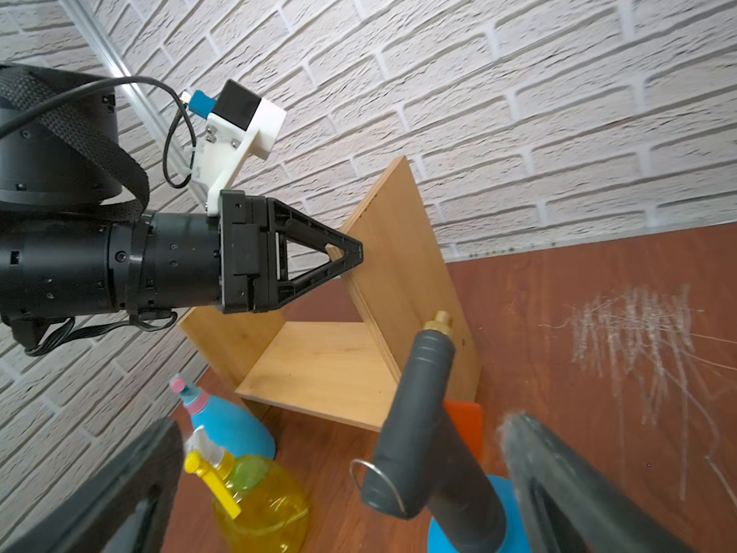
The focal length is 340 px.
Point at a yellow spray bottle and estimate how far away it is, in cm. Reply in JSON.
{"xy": [260, 498], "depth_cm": 38.1}
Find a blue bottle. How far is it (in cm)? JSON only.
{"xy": [232, 428], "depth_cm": 48.3}
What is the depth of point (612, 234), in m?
0.577
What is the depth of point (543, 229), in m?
0.627
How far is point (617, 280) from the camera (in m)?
0.477
